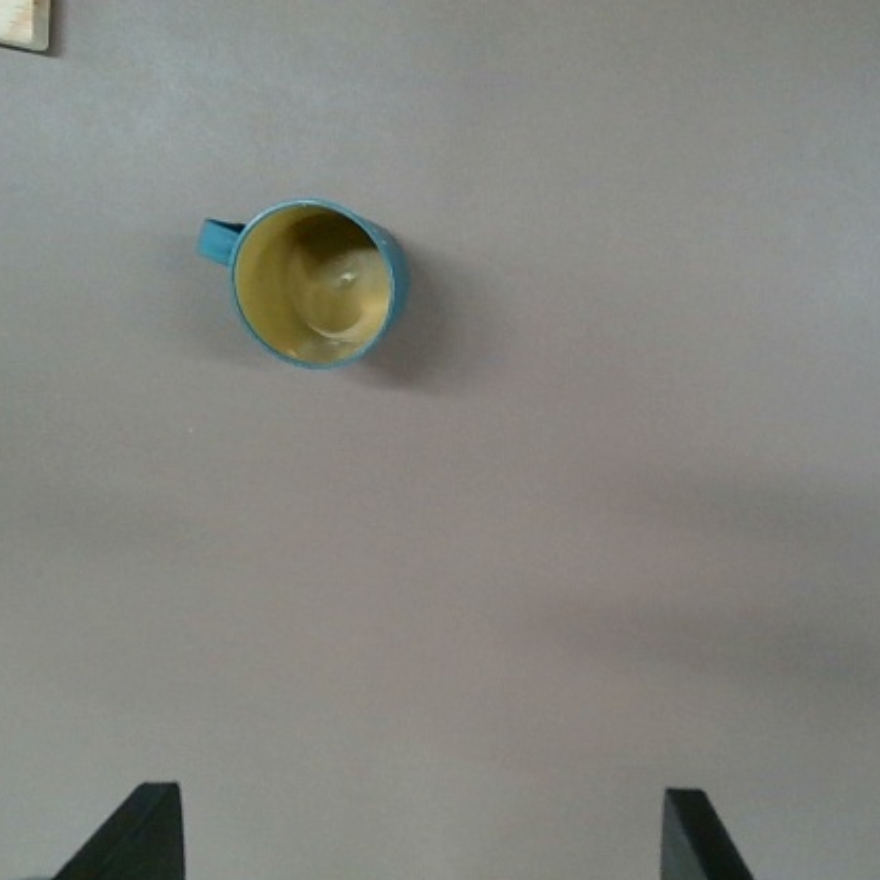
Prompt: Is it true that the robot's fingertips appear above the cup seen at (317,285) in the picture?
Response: Nope

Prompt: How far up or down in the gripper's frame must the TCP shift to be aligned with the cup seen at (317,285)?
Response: Up 15.6 centimetres

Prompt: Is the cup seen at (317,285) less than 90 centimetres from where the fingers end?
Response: Yep

